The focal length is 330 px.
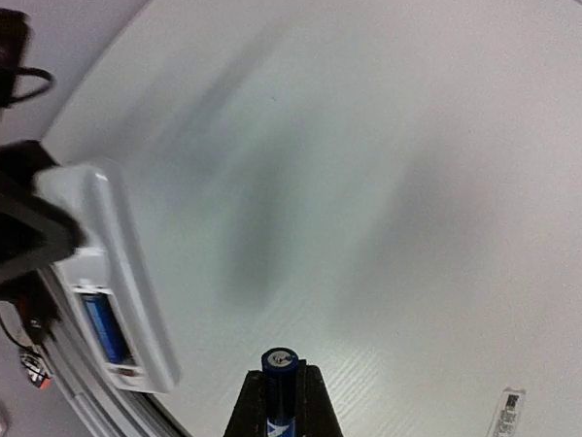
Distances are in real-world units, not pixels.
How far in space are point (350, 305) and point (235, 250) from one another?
118 mm

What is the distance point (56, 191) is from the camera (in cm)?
11.9

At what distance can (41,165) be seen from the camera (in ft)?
0.469

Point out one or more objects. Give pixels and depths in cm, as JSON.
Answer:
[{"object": "seated battery", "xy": [101, 328], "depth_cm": 14.2}, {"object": "blue battery", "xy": [279, 390], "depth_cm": 8.7}]

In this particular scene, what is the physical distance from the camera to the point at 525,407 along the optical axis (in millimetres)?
214

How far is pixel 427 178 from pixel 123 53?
0.468 meters

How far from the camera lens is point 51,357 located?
1.114ft

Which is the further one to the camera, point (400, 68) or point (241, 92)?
point (241, 92)

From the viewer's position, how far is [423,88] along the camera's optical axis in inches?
11.78

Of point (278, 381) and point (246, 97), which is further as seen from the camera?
point (246, 97)

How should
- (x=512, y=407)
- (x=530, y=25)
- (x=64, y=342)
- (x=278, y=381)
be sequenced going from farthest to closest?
(x=64, y=342)
(x=530, y=25)
(x=512, y=407)
(x=278, y=381)

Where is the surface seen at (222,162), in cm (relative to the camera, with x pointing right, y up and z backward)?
(-7.0, 5.8, -33.8)

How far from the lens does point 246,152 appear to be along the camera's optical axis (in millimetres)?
332

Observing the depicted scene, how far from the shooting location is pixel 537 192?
251 millimetres

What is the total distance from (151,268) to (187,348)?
94 mm

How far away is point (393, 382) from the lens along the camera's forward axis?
9.93 inches

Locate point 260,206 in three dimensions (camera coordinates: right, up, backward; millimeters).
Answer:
(-29, 12, -316)

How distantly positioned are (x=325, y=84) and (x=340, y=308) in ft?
0.724
